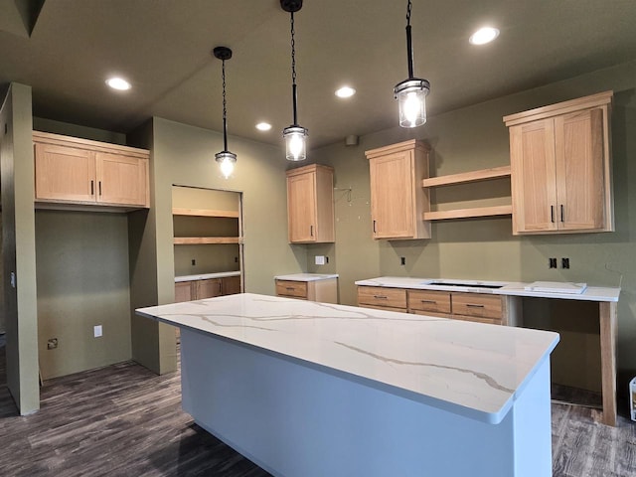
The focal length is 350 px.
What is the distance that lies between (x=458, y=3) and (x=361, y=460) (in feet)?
7.83

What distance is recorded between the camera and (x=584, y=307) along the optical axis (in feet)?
9.72

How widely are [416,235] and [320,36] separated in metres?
2.11

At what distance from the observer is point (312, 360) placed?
4.00 feet

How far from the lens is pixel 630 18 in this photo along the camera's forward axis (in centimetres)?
218

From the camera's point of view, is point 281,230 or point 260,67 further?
point 281,230

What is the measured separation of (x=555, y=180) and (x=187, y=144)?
3536 mm

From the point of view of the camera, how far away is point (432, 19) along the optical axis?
2.13 metres

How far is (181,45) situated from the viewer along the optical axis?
2.34 meters

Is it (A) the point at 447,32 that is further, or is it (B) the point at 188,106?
(B) the point at 188,106

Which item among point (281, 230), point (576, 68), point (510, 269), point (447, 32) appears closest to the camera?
point (447, 32)

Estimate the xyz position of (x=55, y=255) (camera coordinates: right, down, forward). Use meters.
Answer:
(-2.70, 0.18, 3.64)

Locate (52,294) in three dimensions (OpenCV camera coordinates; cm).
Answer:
(-271, 57, 361)

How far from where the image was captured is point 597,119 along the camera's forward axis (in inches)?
102

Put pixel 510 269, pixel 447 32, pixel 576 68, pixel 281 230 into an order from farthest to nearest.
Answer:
1. pixel 281 230
2. pixel 510 269
3. pixel 576 68
4. pixel 447 32

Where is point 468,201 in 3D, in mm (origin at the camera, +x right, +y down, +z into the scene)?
(1521, -376, 3576)

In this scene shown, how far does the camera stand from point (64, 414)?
9.31 feet

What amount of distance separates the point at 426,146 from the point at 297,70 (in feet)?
5.57

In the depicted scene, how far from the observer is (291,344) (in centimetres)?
143

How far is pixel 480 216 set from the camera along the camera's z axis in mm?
3402

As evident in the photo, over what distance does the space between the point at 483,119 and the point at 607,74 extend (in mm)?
949

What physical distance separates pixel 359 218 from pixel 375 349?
3.27 meters

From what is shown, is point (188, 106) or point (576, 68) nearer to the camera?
point (576, 68)
